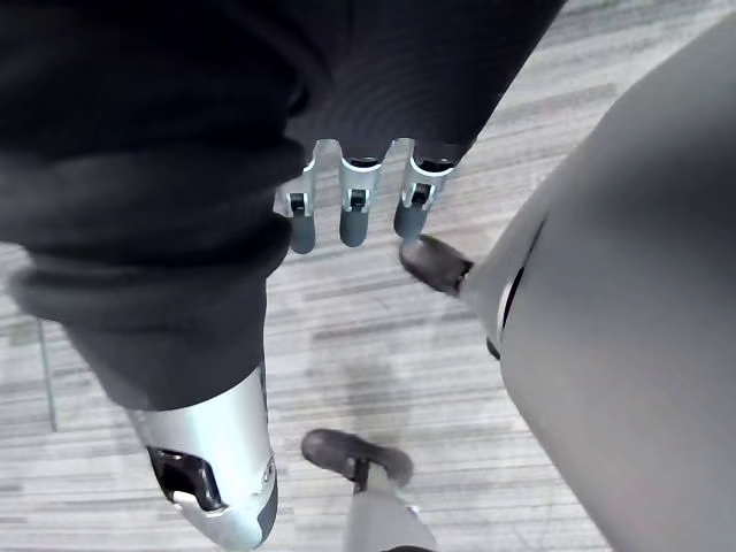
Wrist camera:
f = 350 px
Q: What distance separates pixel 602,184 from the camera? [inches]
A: ~3.8 inches
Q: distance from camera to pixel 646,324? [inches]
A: ~3.0 inches
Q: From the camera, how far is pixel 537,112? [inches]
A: ~21.1 inches
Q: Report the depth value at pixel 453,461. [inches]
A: ~22.4 inches
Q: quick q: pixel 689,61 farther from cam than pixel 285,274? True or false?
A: false
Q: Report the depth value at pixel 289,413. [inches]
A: ~24.1 inches
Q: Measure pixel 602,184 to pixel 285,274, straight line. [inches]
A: ~21.9 inches
